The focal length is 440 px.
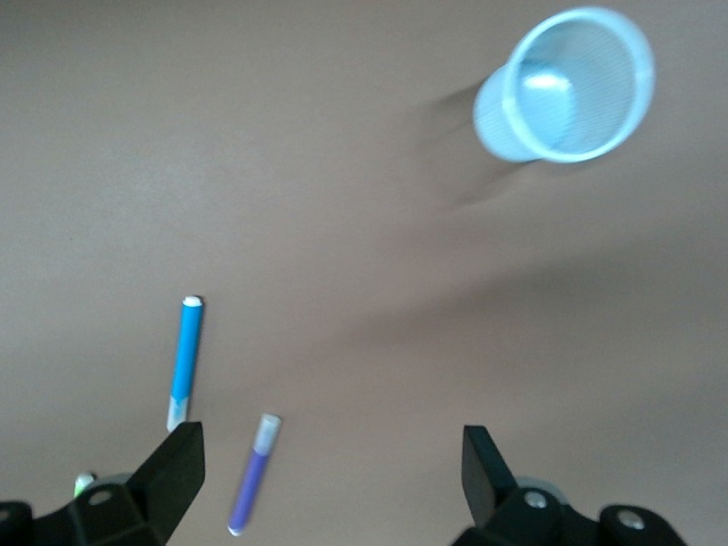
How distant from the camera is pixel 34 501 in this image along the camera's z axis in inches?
17.41

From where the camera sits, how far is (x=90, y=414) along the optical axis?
42.5cm

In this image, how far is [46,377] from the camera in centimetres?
41.8

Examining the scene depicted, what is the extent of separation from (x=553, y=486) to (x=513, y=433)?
2.81 inches

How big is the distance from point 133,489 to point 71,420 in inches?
15.62

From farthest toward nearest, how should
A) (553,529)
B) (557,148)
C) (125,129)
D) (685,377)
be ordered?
(685,377)
(125,129)
(557,148)
(553,529)

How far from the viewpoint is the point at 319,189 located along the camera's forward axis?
381mm

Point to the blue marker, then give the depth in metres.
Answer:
[184,361], 0.402 metres

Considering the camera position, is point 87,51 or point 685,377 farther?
point 685,377

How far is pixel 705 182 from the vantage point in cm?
37.6

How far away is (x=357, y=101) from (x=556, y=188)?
0.186m

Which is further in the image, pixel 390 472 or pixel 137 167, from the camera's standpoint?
pixel 390 472

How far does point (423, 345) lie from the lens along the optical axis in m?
0.407

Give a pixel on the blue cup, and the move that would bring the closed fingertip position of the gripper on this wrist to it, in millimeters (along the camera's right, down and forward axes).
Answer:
(569, 89), offset (176, -212, 194)

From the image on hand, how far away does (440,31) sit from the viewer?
1.168 feet

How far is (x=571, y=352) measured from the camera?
406 mm

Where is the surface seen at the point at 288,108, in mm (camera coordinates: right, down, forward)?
(-66, -140, 369)

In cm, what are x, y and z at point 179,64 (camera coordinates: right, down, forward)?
(-15.6, -17.5, 36.4)

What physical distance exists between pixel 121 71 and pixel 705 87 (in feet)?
1.596
